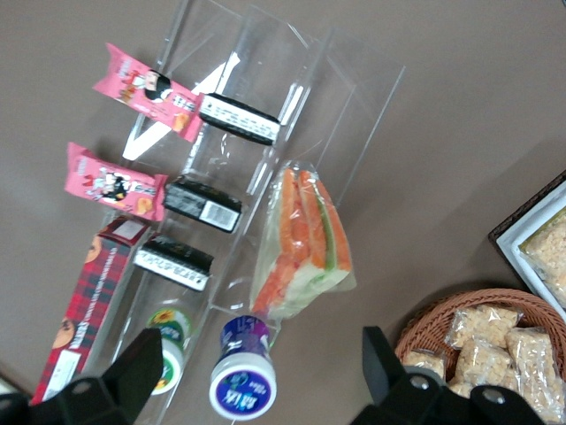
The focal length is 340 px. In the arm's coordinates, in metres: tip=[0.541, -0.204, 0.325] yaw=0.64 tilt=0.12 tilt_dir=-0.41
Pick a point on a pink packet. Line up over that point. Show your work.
Pink packet: at (134, 192)
Spot straight below the gripper: (266, 242)
Error right in the picture ≈ -0.153 m
Error up in the picture ≈ 0.023 m
Picture right, in the arm's axes = (cos(yaw), sin(yaw)) = (cos(0.64), sin(0.64)) = (0.802, 0.597)
Picture up, in the arm's axes = (-sin(yaw), cos(yaw)) = (-0.597, 0.802)
Move = error right × picture right + error up × picture up = -0.153 × (0.802, 0.597) + 0.023 × (-0.597, 0.802) = (-0.136, -0.073) m
Goal = tip + move = (0.541, -0.204) + (-0.136, -0.073) = (0.405, -0.277) m
Length of the move = √((-0.136)² + (-0.073)²) = 0.154 m
Lined up before the move (within 0.02 m)? 0.154 ≥ 0.02, so no
